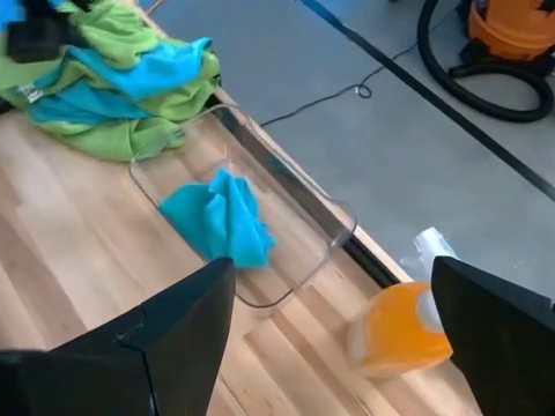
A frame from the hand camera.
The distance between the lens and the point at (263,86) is 1.88 m.
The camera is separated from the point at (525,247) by 1.51 m.
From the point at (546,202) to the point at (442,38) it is 1.11 m.
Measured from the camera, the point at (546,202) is 1.63 m away.
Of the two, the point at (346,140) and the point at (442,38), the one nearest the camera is the point at (346,140).
